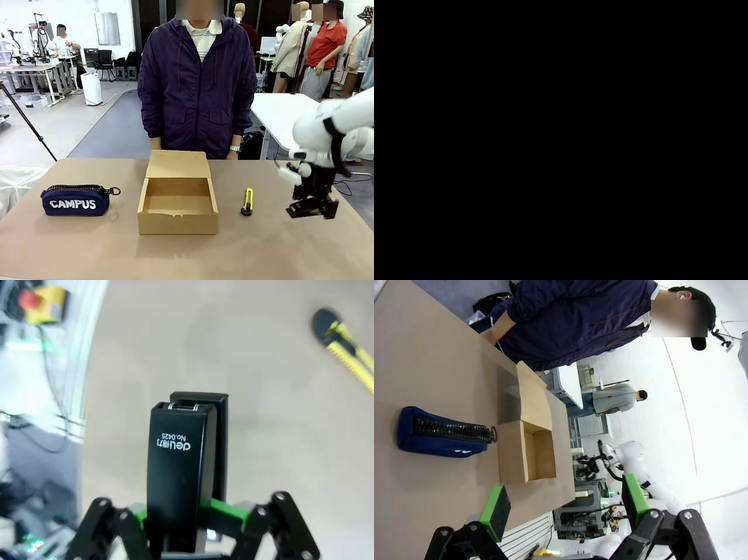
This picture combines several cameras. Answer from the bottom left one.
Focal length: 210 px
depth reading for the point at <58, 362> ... 0.396 m
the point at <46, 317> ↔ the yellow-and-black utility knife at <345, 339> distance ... 0.490 m
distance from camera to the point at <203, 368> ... 0.208 m
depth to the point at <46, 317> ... 0.322 m
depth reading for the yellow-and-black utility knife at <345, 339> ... 0.155 m
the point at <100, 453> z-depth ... 0.266 m
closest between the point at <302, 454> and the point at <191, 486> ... The point at <191, 486>
